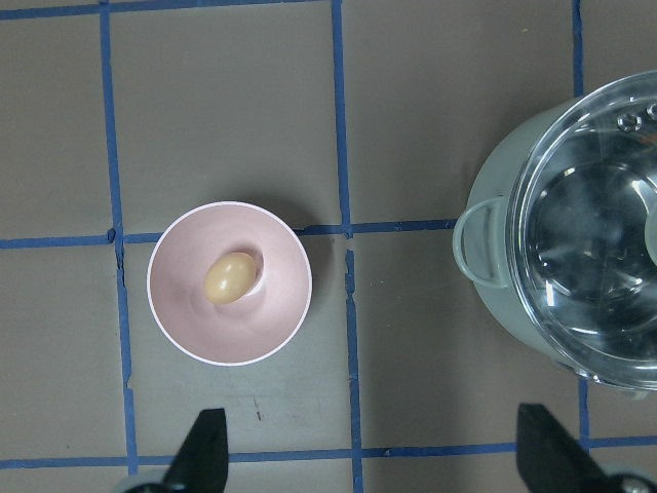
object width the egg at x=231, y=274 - 5.7 centimetres.
